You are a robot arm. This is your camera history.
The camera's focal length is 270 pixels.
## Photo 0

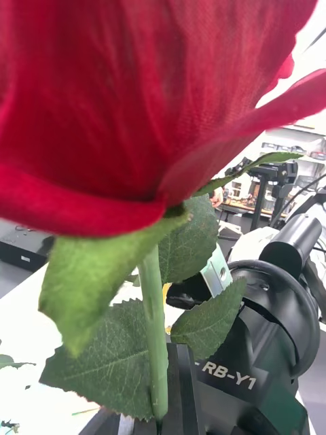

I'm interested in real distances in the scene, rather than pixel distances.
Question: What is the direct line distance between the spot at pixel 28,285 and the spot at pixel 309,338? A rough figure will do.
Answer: ~74cm

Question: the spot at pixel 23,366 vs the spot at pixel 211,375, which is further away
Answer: the spot at pixel 23,366

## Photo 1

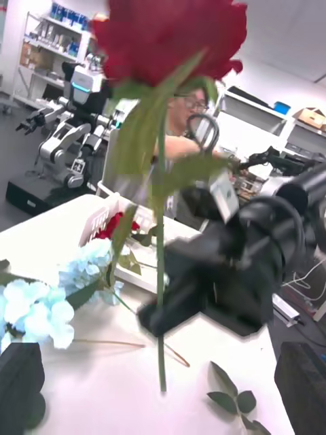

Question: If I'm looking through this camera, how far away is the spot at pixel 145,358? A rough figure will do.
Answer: ~48cm

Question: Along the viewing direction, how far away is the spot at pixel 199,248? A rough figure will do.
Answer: ~23cm

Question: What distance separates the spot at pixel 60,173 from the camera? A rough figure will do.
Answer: ~227cm

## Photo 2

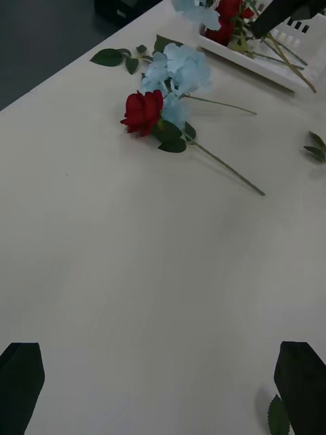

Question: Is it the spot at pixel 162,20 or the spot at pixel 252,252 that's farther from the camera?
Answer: the spot at pixel 162,20

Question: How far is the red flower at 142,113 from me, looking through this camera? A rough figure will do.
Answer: ~47cm

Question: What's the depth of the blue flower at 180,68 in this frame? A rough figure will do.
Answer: ~49cm

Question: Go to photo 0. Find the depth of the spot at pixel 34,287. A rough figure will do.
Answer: ~74cm

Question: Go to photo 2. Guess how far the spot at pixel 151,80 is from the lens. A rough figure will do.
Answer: ~53cm

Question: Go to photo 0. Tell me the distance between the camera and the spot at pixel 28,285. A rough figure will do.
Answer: ~74cm

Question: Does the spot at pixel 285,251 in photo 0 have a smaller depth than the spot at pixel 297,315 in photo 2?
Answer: yes

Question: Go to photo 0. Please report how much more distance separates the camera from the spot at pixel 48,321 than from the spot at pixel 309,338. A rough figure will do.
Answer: ~44cm

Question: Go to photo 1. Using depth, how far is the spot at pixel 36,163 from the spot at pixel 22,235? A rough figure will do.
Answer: ~292cm

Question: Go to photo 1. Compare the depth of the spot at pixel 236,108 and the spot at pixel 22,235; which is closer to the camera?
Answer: the spot at pixel 22,235

